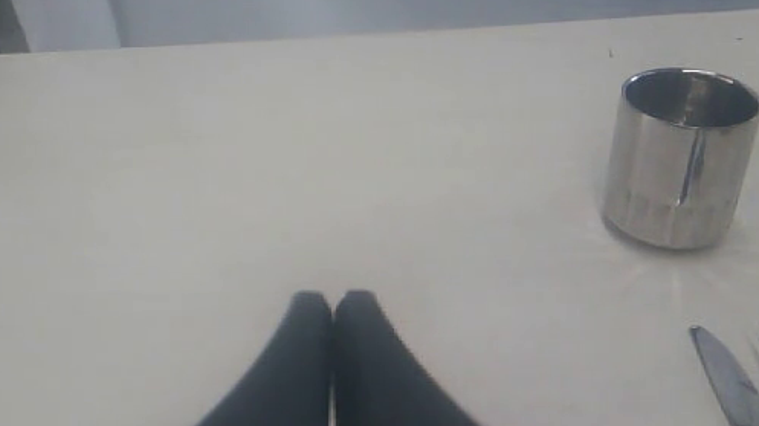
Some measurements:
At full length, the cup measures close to 0.100 m.
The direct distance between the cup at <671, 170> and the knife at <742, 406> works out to 0.117 m.
